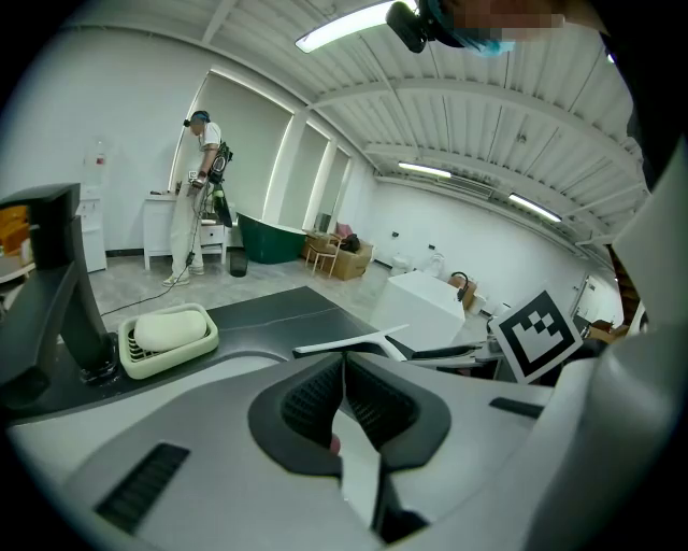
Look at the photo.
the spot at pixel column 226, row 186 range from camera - 203 cm.
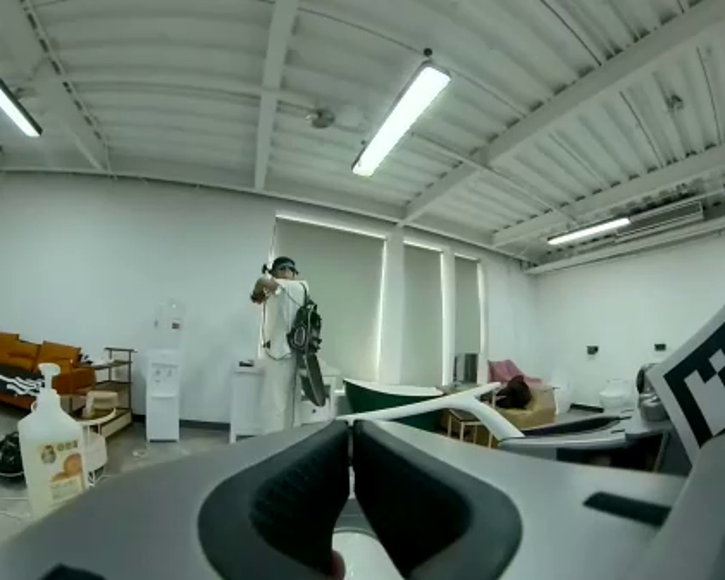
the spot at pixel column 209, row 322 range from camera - 259 cm.
